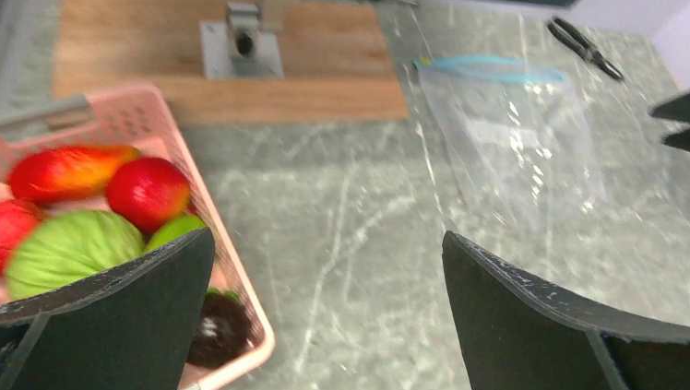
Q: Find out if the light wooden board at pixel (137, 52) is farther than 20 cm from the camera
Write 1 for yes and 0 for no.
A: 1
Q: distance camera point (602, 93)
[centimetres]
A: 72.0 cm
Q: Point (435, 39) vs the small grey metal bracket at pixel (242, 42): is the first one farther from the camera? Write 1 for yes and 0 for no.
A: 1
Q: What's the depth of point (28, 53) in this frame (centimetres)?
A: 47.6 cm
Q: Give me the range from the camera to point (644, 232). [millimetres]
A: 594 mm
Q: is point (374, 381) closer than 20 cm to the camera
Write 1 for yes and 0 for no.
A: 0
